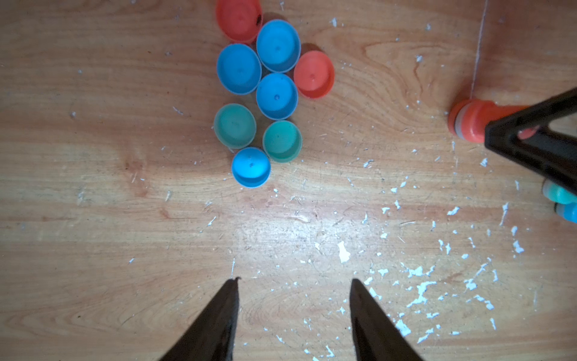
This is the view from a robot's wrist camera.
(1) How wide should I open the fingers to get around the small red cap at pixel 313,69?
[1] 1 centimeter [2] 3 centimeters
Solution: [2] 3 centimeters
